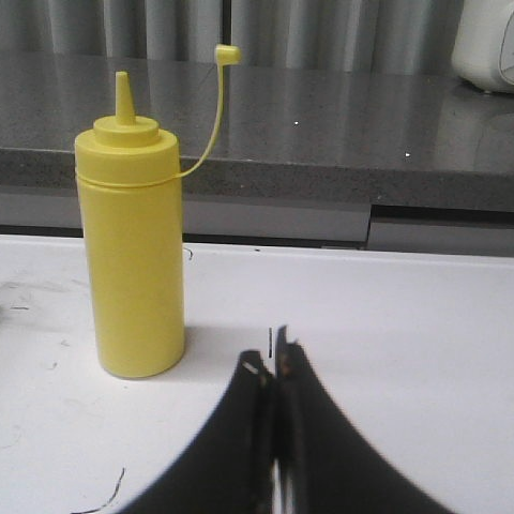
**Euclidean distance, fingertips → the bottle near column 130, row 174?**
About 0.214m straight-line.

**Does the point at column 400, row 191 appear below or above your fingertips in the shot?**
The point at column 400, row 191 appears above the fingertips in the shot.

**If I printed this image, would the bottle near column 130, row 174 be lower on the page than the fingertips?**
No.

